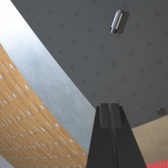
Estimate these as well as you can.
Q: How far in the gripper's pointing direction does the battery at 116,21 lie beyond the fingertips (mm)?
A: Close to 242 mm.
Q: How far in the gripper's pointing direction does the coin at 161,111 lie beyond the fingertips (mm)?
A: Close to 188 mm.
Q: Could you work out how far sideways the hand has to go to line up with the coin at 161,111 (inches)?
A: I'd say 7 in to the right.
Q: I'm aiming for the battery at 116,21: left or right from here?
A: I'd say right.
